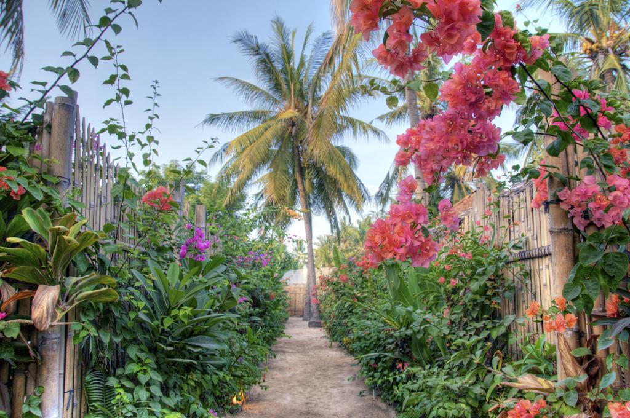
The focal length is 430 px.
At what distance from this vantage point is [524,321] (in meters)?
2.72

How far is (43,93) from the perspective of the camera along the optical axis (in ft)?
7.70

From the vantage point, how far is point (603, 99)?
5.41 ft

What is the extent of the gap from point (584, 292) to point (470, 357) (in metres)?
1.35

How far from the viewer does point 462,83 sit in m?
1.32

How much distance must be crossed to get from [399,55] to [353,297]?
615 cm

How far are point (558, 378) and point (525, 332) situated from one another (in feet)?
4.19

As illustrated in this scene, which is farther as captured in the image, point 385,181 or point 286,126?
point 385,181

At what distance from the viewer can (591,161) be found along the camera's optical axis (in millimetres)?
1457

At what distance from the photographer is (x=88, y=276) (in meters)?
2.10

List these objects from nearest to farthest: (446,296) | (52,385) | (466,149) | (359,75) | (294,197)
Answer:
(466,149), (52,385), (446,296), (359,75), (294,197)

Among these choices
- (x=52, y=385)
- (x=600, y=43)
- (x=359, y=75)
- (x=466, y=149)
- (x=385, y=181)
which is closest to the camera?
(x=466, y=149)

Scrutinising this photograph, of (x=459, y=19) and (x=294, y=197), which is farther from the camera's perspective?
(x=294, y=197)

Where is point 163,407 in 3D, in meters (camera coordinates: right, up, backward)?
(-0.90, -1.18, -2.55)

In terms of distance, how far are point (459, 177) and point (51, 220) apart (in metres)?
18.5

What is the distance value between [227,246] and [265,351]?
1531 millimetres

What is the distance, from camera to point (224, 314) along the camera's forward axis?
3.03 metres

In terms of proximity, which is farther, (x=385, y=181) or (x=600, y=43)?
(x=385, y=181)

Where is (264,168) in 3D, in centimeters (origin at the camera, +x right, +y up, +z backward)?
(-163, 129, -1373)

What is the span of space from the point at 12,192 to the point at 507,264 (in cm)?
308

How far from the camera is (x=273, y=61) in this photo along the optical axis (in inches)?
529

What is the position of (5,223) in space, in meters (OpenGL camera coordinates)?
(-1.55, -0.07, -2.15)

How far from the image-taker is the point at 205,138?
3.19 meters
